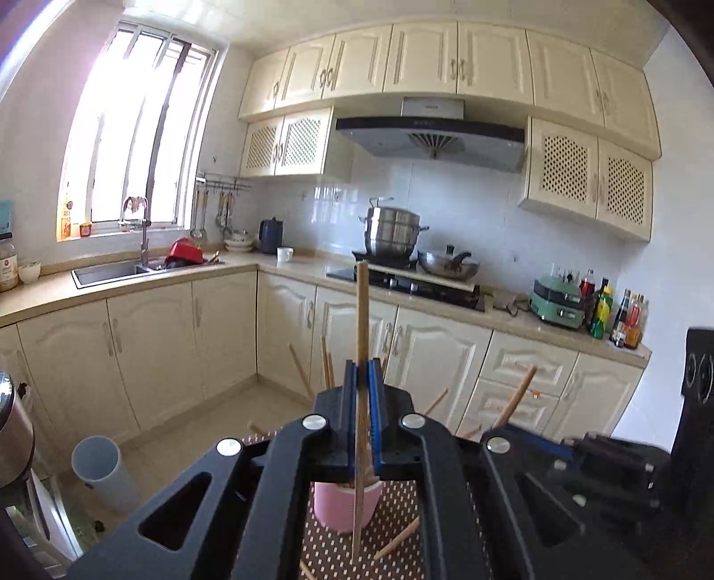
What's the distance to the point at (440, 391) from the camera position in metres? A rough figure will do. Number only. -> 1.1
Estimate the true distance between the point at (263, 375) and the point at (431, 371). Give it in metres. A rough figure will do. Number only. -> 1.1
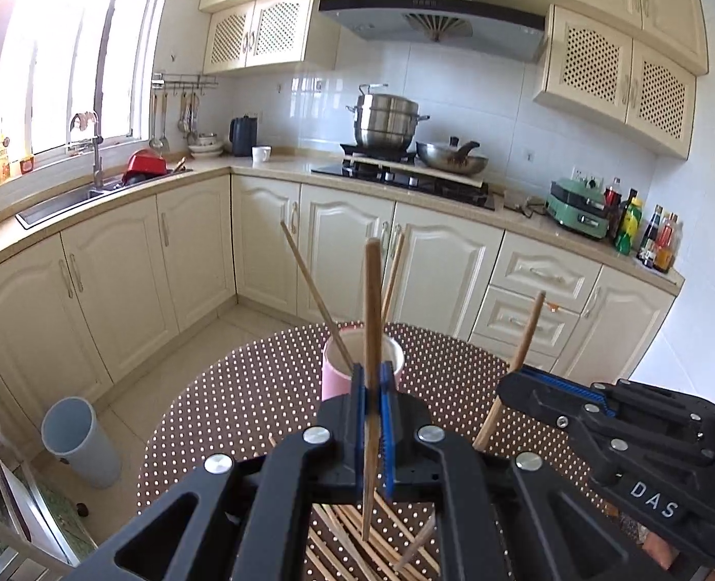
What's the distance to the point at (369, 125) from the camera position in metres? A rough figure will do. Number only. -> 1.2
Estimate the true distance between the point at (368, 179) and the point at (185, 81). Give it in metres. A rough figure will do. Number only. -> 1.3
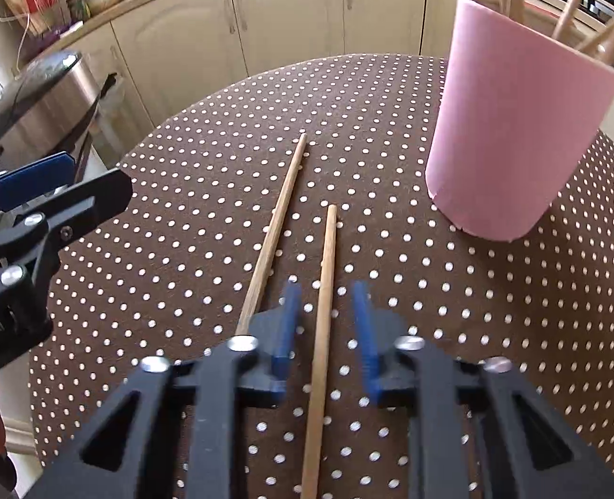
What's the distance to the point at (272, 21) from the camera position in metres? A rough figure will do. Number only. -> 0.8
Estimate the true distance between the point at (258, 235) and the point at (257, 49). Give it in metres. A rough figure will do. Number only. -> 1.0
